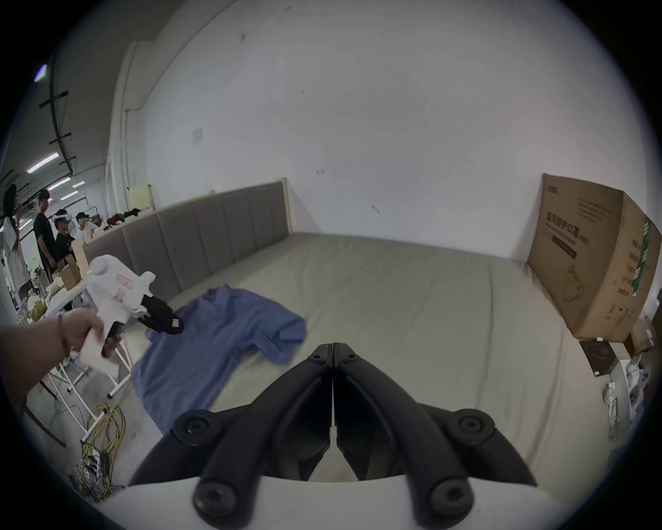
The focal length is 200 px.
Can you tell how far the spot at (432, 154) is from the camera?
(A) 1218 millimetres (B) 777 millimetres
B
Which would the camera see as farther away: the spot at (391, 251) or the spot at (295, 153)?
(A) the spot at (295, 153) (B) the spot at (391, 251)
A
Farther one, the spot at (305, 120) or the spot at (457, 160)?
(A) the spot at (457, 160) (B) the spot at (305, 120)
B
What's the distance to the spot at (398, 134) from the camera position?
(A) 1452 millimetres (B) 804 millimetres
B
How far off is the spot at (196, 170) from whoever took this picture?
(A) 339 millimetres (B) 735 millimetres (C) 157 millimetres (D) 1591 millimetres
D
